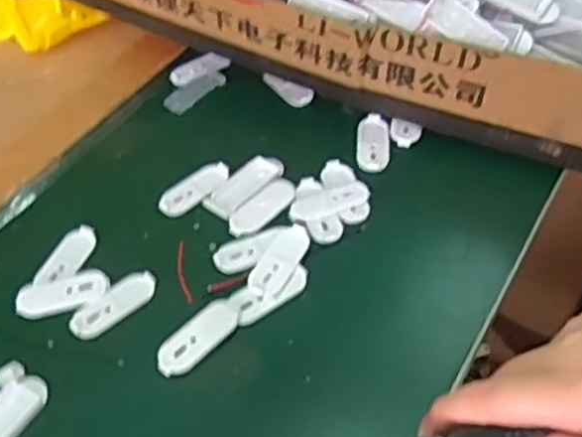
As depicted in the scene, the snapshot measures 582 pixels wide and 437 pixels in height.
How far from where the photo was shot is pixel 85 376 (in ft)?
1.18

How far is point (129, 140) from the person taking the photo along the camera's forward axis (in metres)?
0.48

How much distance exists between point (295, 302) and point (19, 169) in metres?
0.21

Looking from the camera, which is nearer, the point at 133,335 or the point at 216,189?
the point at 133,335

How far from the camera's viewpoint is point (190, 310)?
1.263 feet

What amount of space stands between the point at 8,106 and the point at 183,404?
278mm

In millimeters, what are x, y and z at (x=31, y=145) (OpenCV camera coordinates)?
(-175, -49, 477)

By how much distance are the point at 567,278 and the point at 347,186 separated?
2.571ft

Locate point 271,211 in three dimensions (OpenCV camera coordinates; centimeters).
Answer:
(-1.2, -0.4, 43.4)

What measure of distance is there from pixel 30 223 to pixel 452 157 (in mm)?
269

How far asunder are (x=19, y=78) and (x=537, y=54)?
14.24 inches

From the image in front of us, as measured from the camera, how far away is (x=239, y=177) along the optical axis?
0.45 meters

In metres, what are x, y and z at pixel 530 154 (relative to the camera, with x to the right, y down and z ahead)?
(0.146, -0.039, 0.455)

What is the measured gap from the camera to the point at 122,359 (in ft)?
1.21

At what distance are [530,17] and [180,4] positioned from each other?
0.22 metres

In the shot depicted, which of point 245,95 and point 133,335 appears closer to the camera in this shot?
point 133,335

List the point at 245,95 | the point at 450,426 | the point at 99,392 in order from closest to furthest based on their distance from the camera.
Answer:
the point at 450,426 < the point at 99,392 < the point at 245,95

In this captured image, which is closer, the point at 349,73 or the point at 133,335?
the point at 133,335

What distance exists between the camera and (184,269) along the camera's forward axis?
1.335ft

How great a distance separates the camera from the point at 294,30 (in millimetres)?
449

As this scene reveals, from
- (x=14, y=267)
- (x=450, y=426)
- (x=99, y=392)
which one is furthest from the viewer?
(x=14, y=267)

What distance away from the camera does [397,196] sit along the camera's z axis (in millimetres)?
450

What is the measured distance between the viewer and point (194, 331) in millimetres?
375
